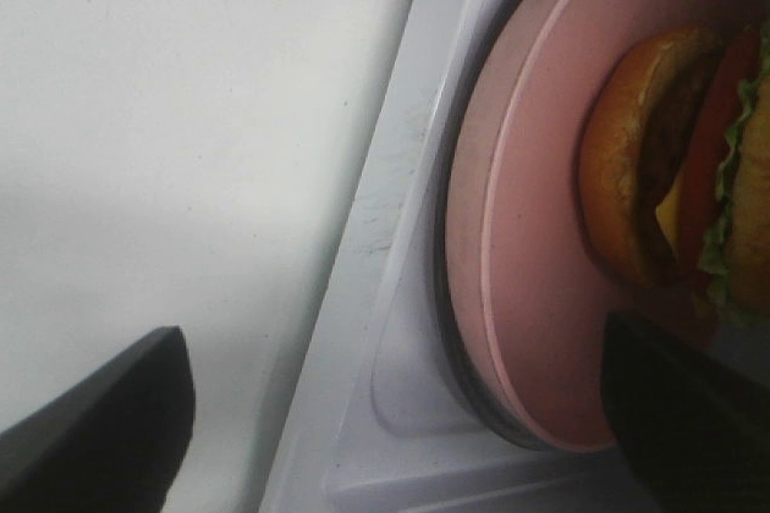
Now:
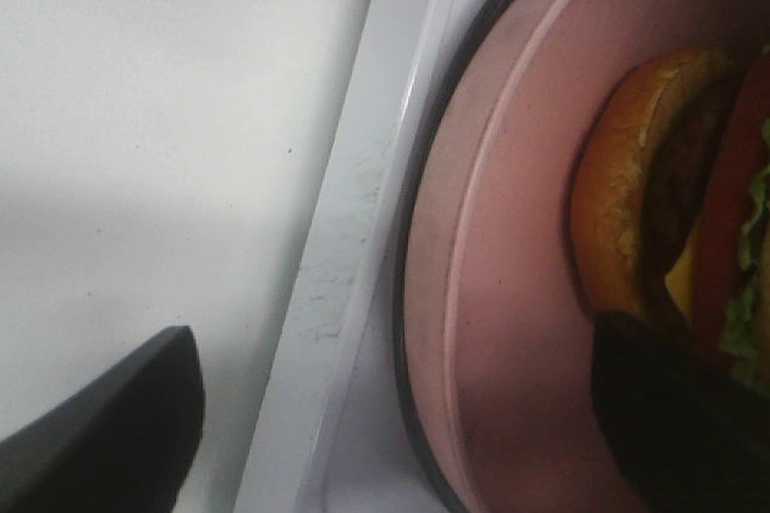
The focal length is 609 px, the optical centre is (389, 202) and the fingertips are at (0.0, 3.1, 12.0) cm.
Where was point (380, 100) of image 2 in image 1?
[429, 57]
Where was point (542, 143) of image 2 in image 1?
[558, 101]
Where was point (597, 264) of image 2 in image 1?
[600, 204]
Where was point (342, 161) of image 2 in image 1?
[394, 109]
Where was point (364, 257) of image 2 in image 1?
[412, 186]
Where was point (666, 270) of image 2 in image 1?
[657, 203]
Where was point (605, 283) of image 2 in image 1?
[606, 222]
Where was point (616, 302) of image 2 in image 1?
[615, 239]
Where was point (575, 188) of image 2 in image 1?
[583, 144]
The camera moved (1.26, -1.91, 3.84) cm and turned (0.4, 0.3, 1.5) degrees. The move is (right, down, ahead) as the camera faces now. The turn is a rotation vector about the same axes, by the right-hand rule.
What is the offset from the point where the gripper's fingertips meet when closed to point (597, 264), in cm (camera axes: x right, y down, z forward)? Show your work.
In image 1: (600, 204)
Lens distortion: small
Corrected for the turn = (600, 204) rotated by (-0.4, -0.3, -1.5) degrees = (596, 203)
Parallax in y = 203 - 264 = -61 px
Pixels from centre = 203 - 202 = 1 px
Depth = (focal length · move down - pixels from centre · move ahead) / parallax = (609 · (-1.91) - 1 · 3.84) / (-61) = (-1163.19 - 3.84) / (-61) = -1167.03 / (-61) = 19.1 cm
Right of the camera = (x - centre x) · depth / focal length = (597 - 389) · 19.1 / 609 = 6.5 cm
Down from the camera = (y - centre y) · depth / focal length = (264 - 202) · 19.1 / 609 = 1.9 cm
Offset = (right, down, depth) - fingertips = (6.5, 1.9, 19.1) - (0.0, 3.1, 12.0) = (6.5, -1.2, 7.1) cm
If I closed now, would that point be between the fingertips? no
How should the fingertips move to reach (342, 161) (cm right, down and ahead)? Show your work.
In image 1: (394, 109)
Lens distortion: small
Corrected for the turn = (394, 109) rotated by (-0.4, -0.3, -1.5) degrees = (388, 113)
Parallax in y = 113 - 161 = -48 px
Pixels from centre = 113 - 202 = -89 px
Depth = (focal length · move down - pixels from centre · move ahead) / parallax = (609 · (-1.91) - (-89) · 3.84) / (-48) = (-1163.19 - (-341.76)) / (-48) = -821.43 / (-48) = 17.1 cm
Right of the camera = (x - centre x) · depth / focal length = (342 - 389) · 17.1 / 609 = -1.3 cm
Down from the camera = (y - centre y) · depth / focal length = (161 - 202) · 17.1 / 609 = -1.2 cm
Offset = (right, down, depth) - fingertips = (-1.3, -1.2, 17.1) - (0.0, 3.1, 12.0) = (-1.3, -4.3, 5.1) cm
If I closed now, would that point be between the fingertips? no
